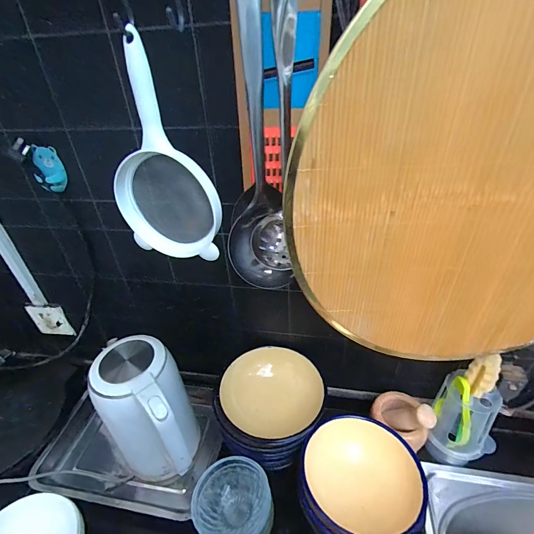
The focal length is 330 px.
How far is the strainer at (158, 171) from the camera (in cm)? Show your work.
Opposite edges: (122, 36), (218, 232)
Physical size ≈ 22.1 cm
Size in the image = √((218 − 122)² + (232 − 36)²) = 218 px
Depth = focal length × physical size / size in the image = 330 × 22.1 / 218 = 33.5 cm
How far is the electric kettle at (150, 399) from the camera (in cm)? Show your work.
Opposite edges: (117, 339), (170, 478)
Physical size ≈ 27.2 cm
Size in the image = √((170 − 117)² + (478 − 339)²) = 149 px
Depth = focal length × physical size / size in the image = 330 × 27.2 / 149 = 60.2 cm
